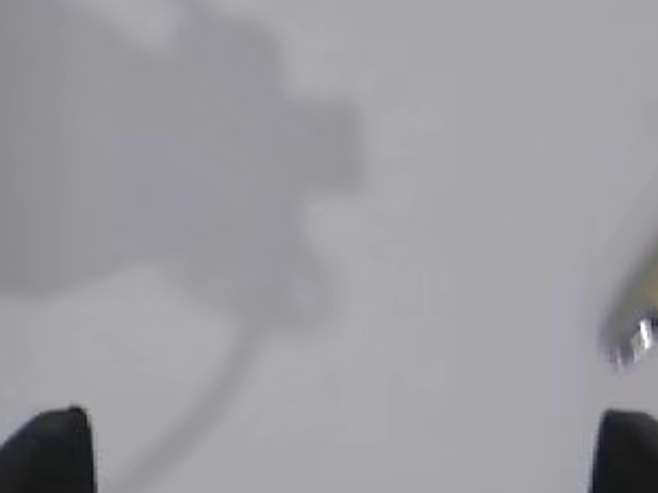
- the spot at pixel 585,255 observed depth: 10 inches.
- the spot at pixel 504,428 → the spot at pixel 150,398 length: 3 inches.
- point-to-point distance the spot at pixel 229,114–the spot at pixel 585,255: 4 inches.
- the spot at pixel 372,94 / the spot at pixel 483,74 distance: 1 inch.
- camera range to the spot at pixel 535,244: 10 inches.
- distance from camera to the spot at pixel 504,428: 10 inches.
